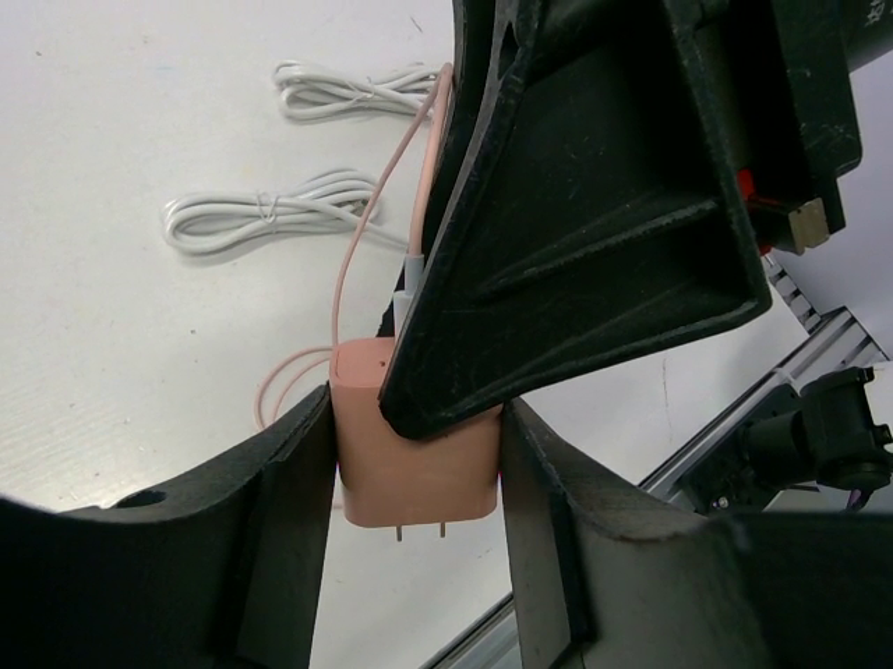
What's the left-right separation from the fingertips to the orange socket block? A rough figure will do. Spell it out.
Left by four millimetres.
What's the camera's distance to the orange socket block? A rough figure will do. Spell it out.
One hundred thirty-five millimetres.
